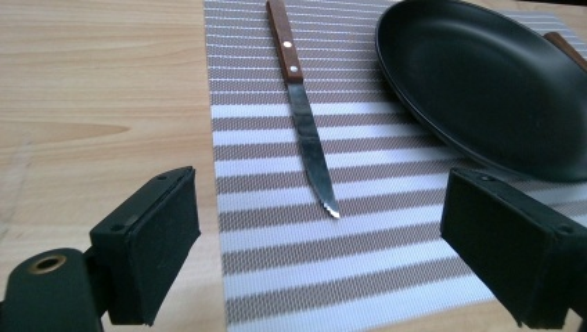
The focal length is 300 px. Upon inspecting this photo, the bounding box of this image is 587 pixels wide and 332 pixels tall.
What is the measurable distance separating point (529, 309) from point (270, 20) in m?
0.264

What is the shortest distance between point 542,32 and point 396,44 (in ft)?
0.797

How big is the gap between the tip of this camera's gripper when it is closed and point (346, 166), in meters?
0.090

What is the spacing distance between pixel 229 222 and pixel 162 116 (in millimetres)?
85

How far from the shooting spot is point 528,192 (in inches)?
8.54

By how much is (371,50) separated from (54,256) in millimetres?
277

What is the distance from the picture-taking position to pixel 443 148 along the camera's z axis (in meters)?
0.225

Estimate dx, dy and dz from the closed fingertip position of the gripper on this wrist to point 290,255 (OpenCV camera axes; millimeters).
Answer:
(-12, 41, 48)

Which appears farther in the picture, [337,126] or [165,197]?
[337,126]

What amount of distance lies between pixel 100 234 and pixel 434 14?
13.23 inches

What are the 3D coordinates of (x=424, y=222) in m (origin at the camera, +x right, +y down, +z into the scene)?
(0.082, 0.035, 0.188)

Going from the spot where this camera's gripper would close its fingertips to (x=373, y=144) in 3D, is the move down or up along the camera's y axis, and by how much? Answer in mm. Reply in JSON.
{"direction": "up", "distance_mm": 23}

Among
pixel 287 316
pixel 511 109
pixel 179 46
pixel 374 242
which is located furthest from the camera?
pixel 511 109

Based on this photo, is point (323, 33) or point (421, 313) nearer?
point (421, 313)

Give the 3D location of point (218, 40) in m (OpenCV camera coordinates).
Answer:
(-0.062, -0.102, 0.243)

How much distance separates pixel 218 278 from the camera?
149 millimetres

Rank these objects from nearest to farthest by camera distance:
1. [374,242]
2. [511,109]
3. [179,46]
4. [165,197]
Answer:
[165,197] < [374,242] < [179,46] < [511,109]

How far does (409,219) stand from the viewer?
187 mm

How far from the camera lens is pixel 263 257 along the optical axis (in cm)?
15.8

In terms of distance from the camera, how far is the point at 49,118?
0.179 metres

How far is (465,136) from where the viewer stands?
232 millimetres

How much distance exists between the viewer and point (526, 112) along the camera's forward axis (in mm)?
261

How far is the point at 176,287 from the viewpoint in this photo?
5.67 inches

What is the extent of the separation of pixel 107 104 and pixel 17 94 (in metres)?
0.051

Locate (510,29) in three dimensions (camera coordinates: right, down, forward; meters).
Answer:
(0.217, -0.137, 0.299)

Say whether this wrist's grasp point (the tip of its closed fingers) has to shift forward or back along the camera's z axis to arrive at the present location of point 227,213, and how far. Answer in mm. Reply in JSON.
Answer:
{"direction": "forward", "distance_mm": 54}

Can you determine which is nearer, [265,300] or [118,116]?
[265,300]
